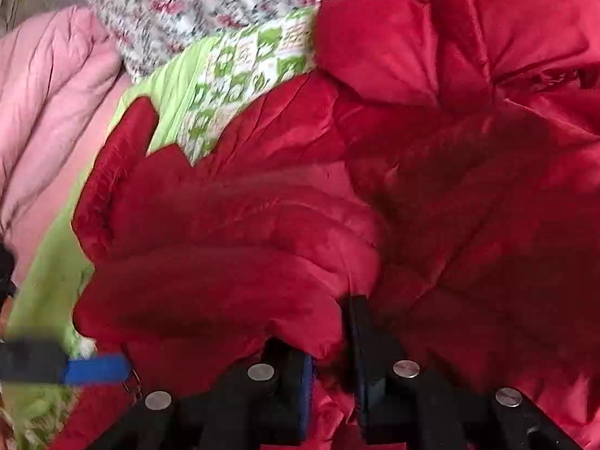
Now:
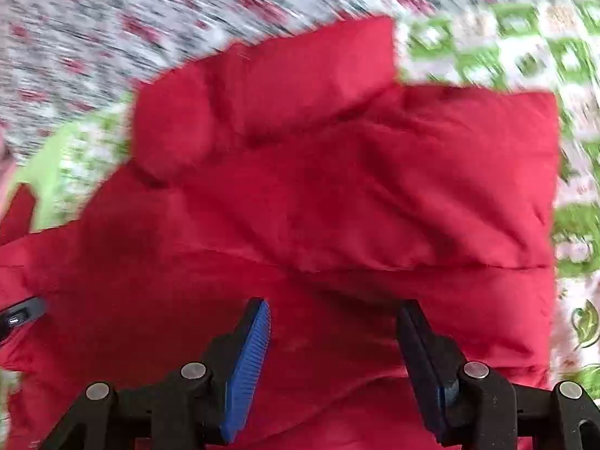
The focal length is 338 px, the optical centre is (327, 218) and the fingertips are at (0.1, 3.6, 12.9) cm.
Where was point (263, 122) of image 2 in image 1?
[502, 57]
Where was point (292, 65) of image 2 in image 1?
[529, 7]
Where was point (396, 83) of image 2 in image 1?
out of view
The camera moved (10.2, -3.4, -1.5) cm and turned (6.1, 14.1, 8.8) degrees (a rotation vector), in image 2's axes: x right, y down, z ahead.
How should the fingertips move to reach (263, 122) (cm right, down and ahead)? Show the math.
In image 1: (502, 57)
Lens distortion: too large to triangulate
Estimated depth ≈ 23.0 cm
Right of the camera ≈ -4.6 cm
Down from the camera ≈ -6.8 cm
From the fingertips = (right, down, depth) − fingertips = (-4.6, -6.8, 23.0) − (0.1, 3.6, 12.9) = (-4.7, -10.4, 10.1) cm
If I closed now, would that point be between the fingertips? no
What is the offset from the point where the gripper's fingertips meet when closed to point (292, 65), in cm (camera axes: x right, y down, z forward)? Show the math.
In image 1: (529, 7)
Lens distortion: too large to triangulate
Estimated depth ≈ 22.1 cm
Right of the camera ≈ -2.5 cm
Down from the camera ≈ -10.8 cm
From the fingertips = (right, down, depth) − fingertips = (-2.5, -10.8, 22.1) − (0.1, 3.6, 12.9) = (-2.6, -14.4, 9.2) cm
If I closed now, would that point be between the fingertips? no
